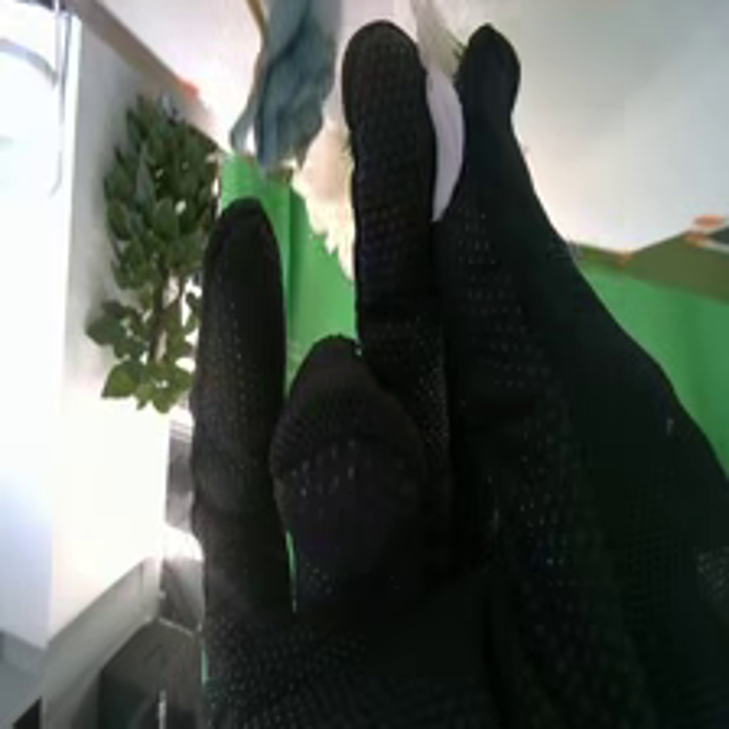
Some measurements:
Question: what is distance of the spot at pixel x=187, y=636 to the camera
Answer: Around 207.2 cm.

